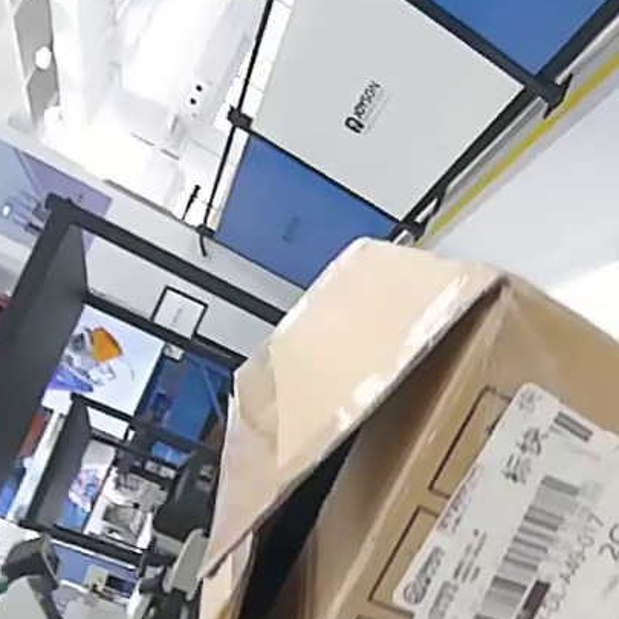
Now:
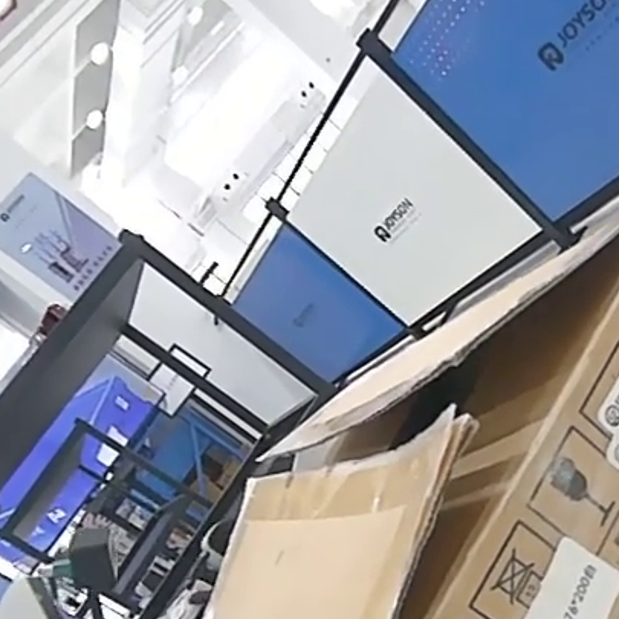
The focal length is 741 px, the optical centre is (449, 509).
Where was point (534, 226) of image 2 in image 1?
[514, 85]
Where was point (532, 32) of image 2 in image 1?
out of view
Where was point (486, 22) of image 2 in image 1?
out of view
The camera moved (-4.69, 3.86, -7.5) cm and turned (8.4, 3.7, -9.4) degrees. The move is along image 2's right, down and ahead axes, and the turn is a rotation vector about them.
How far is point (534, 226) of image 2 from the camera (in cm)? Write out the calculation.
Match in image 1: (514, 85)
Lens distortion: too large to triangulate
Depth by eye ≈ 319.2 cm
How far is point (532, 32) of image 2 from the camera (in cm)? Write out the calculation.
Match in image 1: out of view, so can't triangulate
Depth by eye ≈ 248.1 cm
